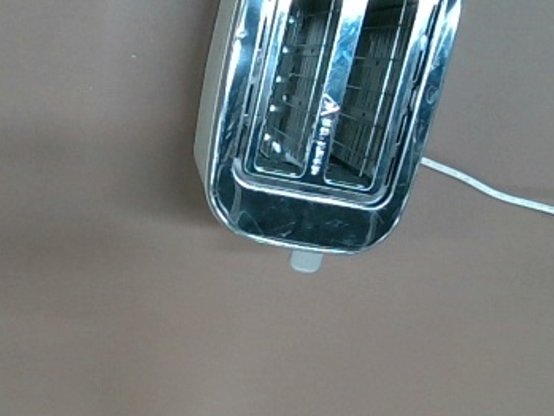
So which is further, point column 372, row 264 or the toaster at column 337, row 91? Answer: Point column 372, row 264 is more distant.
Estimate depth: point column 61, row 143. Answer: Close to 585 millimeters.
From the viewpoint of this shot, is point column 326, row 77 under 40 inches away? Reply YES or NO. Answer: YES
